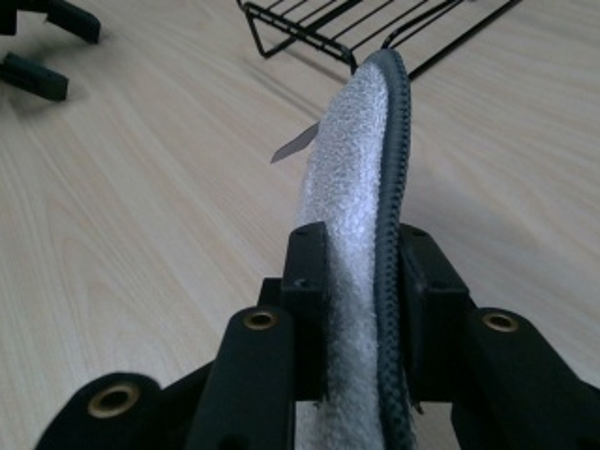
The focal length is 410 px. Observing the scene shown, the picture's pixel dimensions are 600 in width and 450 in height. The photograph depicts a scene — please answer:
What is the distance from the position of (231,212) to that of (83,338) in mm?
96

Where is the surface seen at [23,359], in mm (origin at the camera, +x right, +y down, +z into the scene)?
(-134, 65, 203)

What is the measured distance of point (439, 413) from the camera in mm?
146

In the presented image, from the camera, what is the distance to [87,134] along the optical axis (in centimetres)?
30.2

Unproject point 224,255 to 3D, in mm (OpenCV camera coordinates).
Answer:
(-39, 16, 213)

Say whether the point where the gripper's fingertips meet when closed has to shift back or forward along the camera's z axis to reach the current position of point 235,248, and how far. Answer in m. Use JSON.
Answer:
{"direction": "forward", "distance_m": 0.102}

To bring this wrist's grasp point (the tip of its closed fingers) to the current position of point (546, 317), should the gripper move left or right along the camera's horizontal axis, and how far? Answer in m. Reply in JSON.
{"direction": "right", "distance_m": 0.087}

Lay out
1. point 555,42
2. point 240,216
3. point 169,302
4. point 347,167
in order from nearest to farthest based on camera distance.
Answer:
point 347,167 → point 169,302 → point 240,216 → point 555,42

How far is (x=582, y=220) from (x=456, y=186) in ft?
0.190

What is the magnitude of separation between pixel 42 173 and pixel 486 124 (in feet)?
0.954

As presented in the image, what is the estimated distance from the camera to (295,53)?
1.002 ft

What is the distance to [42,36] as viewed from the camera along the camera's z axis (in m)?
0.419

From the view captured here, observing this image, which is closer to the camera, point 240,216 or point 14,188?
point 240,216

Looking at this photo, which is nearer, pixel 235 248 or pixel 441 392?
pixel 441 392

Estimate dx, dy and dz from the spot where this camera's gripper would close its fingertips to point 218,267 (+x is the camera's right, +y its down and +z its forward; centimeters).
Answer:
(-5.5, 1.5, 9.7)

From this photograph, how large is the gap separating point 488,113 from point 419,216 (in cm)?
8.3

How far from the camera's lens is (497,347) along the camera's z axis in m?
0.061

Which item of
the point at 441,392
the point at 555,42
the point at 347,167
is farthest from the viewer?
the point at 555,42

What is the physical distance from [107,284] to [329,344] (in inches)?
6.79

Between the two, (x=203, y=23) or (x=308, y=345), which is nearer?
(x=308, y=345)

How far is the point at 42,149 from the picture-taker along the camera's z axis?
304mm

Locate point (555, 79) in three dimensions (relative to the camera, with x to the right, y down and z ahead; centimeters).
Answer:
(15.2, -8.6, 23.4)

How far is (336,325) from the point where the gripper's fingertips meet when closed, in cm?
3.2

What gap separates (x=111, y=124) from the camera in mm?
303

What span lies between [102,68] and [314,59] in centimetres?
19.0

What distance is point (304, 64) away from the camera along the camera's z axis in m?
0.295

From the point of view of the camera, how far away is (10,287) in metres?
0.232
